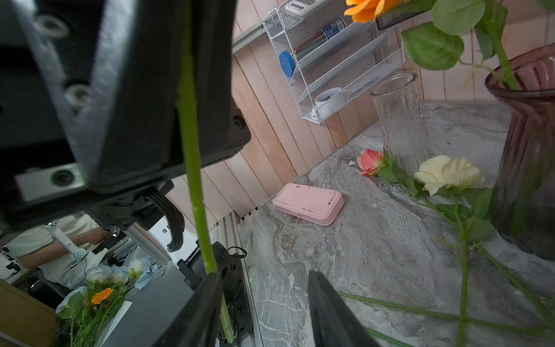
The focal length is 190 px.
dist the marble located at (386, 253) to the pink case located at (315, 204) in centimeters?
18.1 cm
How much jaw opening does the pink case require in centimeters?
9.5 cm
